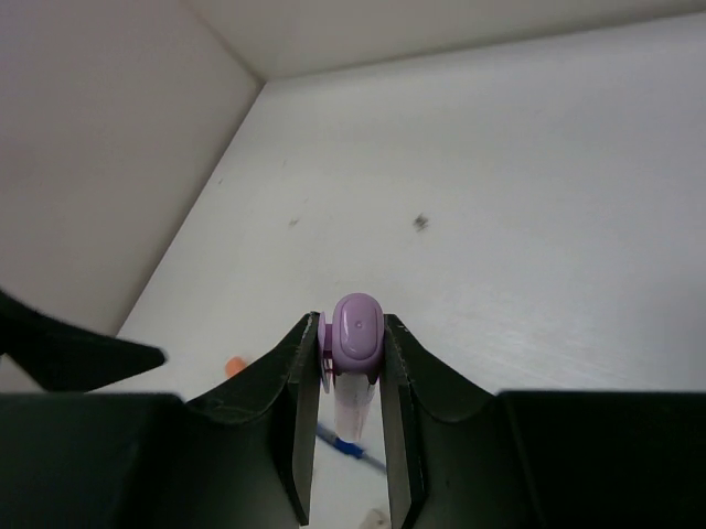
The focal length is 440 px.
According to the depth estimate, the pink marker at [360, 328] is 12.3cm from the camera.
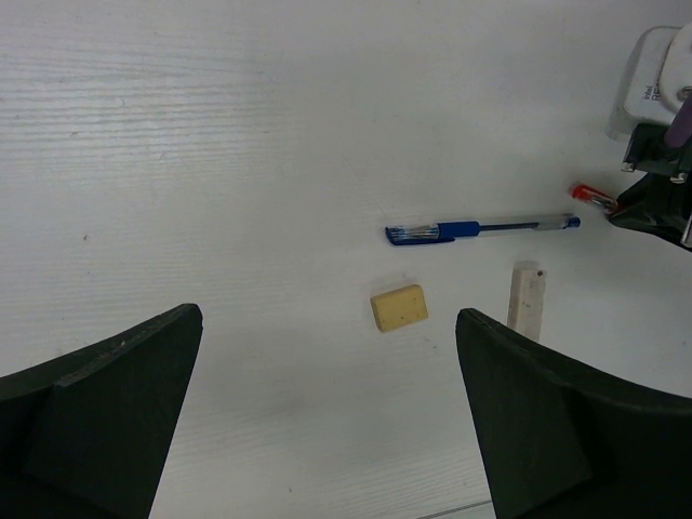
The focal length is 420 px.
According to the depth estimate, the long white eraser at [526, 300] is 28.9cm from the camera.
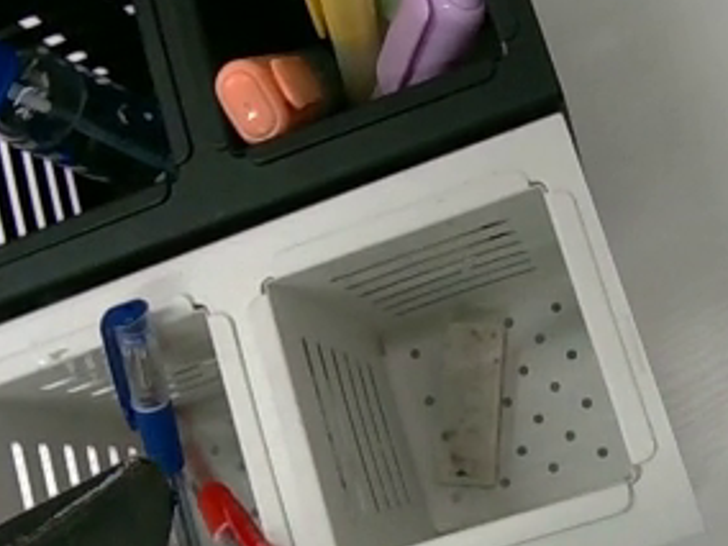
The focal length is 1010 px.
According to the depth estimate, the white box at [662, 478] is 22.2cm from the camera.
